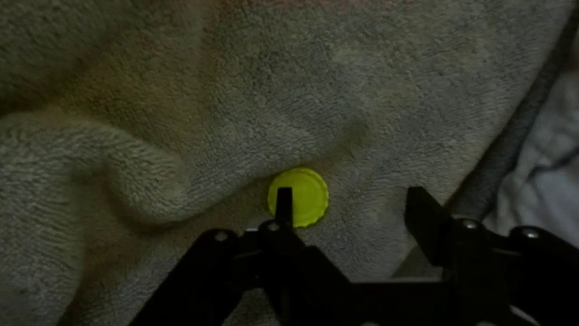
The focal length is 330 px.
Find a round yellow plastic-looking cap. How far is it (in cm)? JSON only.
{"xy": [310, 195], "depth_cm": 16.7}
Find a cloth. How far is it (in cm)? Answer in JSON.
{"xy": [175, 98], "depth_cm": 13.7}
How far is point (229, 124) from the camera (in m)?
0.149
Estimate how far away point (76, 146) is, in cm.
11.2
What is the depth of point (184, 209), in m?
0.143
